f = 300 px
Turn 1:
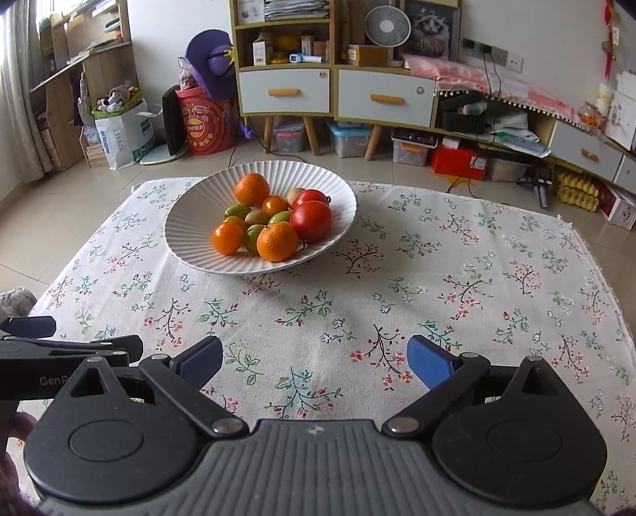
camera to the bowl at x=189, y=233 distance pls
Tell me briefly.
That's 0.297 m.
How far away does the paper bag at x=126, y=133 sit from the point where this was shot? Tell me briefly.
Approximately 1.177 m.
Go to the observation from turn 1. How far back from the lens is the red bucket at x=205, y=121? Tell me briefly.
Maybe 1.178 m.
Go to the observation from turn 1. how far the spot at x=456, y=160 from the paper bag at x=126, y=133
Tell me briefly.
Somewhere around 1.548 m.
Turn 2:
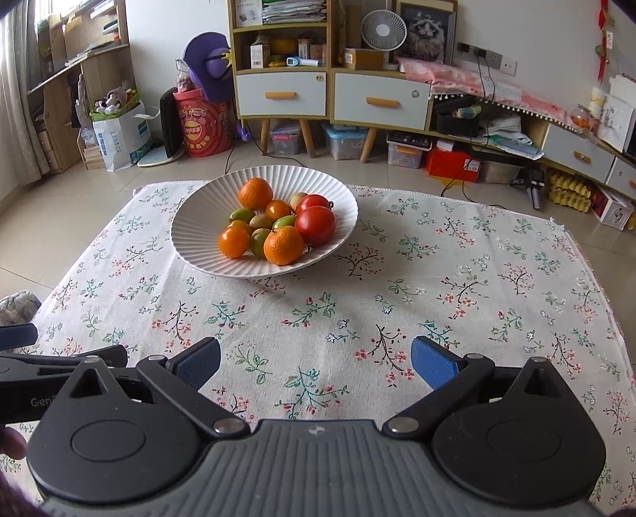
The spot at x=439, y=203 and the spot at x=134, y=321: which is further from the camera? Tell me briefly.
The spot at x=439, y=203 is more distant.
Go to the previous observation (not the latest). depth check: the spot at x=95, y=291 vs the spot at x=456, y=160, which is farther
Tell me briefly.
The spot at x=456, y=160, by depth.
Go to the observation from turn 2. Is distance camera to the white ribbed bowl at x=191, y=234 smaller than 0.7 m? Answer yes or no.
Yes
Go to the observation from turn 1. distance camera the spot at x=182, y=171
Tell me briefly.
Close to 1.188 m.
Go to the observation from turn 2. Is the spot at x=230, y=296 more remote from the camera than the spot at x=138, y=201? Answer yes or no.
No
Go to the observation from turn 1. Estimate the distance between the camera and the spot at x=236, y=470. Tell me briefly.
Roughly 0.041 m from the viewpoint.
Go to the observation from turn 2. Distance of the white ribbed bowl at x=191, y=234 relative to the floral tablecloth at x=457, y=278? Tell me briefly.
Around 0.297 m, point to point.
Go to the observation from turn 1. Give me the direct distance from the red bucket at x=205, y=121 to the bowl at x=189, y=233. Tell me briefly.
That's roughly 1.124 m.
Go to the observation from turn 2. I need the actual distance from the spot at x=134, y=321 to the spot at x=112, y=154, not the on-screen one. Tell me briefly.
I'd say 1.456 m.
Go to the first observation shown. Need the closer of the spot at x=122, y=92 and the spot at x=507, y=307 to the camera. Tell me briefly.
I'd say the spot at x=507, y=307.
